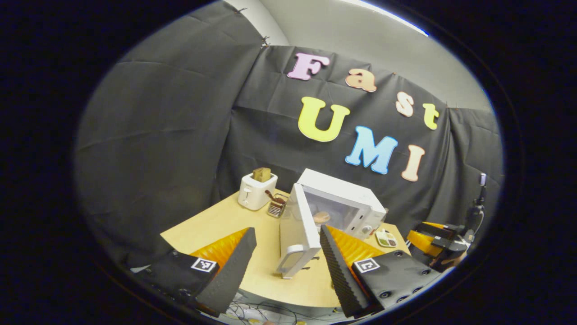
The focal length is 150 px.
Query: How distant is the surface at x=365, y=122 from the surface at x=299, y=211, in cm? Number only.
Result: 90.5
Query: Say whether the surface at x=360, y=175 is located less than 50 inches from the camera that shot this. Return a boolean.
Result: True
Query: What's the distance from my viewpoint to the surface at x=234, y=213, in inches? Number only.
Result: 24.8
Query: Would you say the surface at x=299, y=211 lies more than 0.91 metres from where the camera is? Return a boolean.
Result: False
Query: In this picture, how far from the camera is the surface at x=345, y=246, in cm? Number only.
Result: 9.7
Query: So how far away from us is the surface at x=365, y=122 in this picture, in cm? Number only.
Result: 91.4
